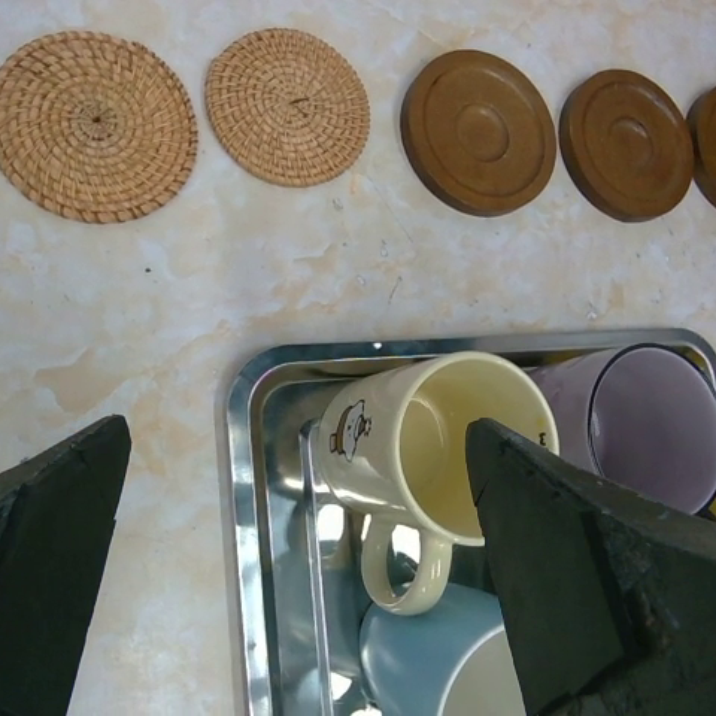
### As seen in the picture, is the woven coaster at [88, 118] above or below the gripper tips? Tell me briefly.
In the picture, the woven coaster at [88, 118] is above the gripper tips.

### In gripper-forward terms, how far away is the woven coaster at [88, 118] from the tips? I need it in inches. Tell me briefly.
About 8.3 inches along the axis.

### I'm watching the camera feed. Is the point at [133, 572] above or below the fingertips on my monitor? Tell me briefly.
In the photo, the point at [133, 572] is below the fingertips.

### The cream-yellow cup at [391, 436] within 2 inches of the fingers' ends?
No.

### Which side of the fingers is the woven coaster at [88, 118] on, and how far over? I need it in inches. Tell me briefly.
Best guess: 4.4 inches left.

